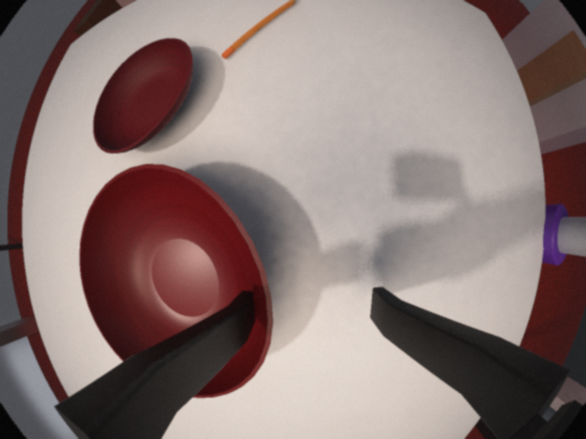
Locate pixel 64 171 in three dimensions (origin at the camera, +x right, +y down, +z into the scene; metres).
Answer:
(-0.340, -0.072, 0.183)

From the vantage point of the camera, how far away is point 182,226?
0.164m

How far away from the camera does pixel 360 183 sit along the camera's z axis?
0.163m

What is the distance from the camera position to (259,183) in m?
0.167

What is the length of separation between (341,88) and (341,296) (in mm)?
180

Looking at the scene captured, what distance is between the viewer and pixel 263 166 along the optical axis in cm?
16.7

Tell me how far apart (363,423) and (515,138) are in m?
0.397

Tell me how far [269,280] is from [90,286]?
0.171 meters

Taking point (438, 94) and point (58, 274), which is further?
point (58, 274)

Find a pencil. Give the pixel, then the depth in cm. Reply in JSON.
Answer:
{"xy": [256, 28], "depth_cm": 16.1}

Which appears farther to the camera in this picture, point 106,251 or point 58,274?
point 58,274

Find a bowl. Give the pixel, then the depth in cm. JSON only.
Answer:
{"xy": [170, 266], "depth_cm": 16.7}

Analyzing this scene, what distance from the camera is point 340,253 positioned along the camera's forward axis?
0.164 m

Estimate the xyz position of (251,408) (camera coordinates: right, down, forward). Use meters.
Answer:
(-0.046, 0.208, 0.169)

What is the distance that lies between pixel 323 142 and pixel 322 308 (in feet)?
0.445

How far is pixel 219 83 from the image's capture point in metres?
0.169

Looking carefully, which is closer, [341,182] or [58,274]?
[341,182]

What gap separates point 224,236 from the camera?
0.152 meters

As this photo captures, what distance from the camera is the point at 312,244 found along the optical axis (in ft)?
0.541
